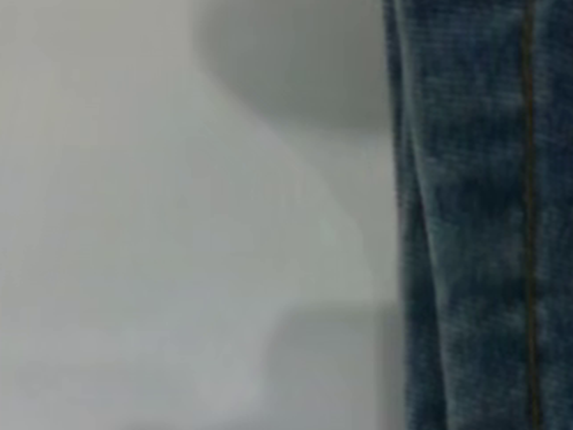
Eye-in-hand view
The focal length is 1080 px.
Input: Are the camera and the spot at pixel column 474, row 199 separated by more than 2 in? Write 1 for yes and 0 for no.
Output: 1
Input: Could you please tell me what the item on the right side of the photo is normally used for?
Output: It looks like a piece of clothing, which is normally worn on the body.
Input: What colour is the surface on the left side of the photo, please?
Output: Pale grey or off-white.
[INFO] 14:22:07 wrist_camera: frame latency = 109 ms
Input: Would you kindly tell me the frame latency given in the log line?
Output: The frame latency in the log line is 109 ms.
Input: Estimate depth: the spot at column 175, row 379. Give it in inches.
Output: about 6.1 in
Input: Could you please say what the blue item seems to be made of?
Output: It seems to be made of denim fabric.
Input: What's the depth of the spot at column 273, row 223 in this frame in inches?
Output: about 6.0 in
